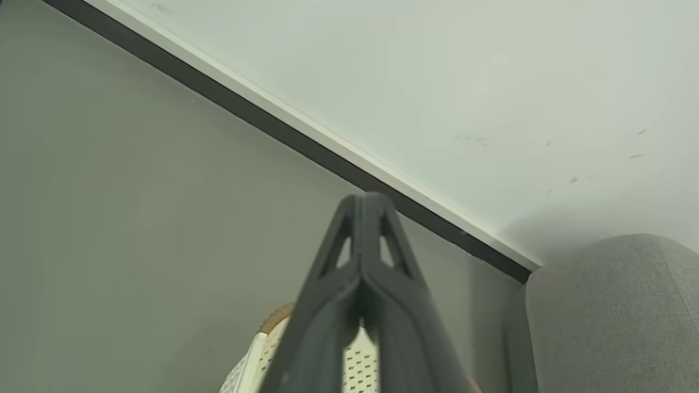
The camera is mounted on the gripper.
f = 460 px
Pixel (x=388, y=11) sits 58.9 cm from the camera.
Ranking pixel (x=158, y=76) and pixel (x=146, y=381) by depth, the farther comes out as pixel (x=158, y=76).
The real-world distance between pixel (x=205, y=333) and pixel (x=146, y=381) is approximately 8.0 cm.
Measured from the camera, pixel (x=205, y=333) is 52.1 cm away.
